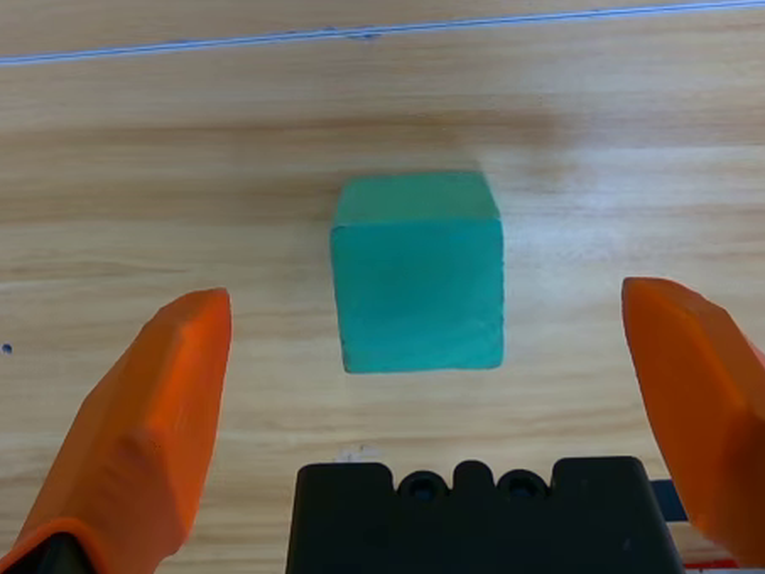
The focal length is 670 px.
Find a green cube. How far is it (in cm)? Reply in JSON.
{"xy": [416, 237], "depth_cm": 15.4}
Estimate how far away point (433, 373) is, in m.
0.216
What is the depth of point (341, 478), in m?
0.079
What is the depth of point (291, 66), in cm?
17.8
